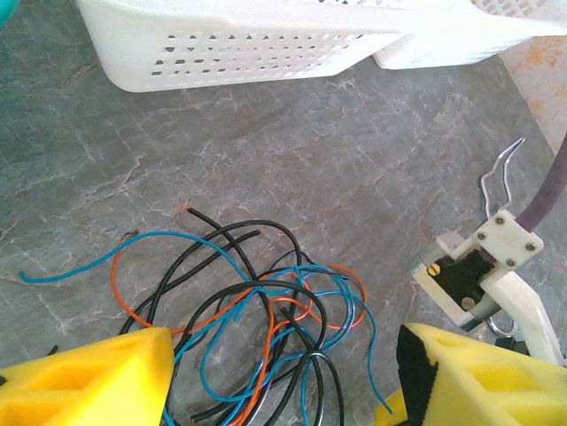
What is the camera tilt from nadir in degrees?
35 deg
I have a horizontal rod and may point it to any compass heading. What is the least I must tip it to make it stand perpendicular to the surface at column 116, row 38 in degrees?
20 deg
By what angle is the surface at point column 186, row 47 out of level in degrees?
73 deg
